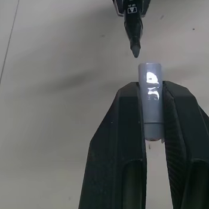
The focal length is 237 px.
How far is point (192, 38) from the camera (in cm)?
22.8
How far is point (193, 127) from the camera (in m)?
0.067
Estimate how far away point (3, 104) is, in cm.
24.6
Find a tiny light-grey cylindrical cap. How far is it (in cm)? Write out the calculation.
Pixel: (150, 97)
Opposite edges: (149, 62), (153, 140)
Size in the image = sqrt((153 - 149)^2 + (140 - 62)^2) = 78 px
True size: about 3.1 cm
Distance from the camera = focal length * true size / size in the image = 237 * 3.1 / 78 = 9.4 cm
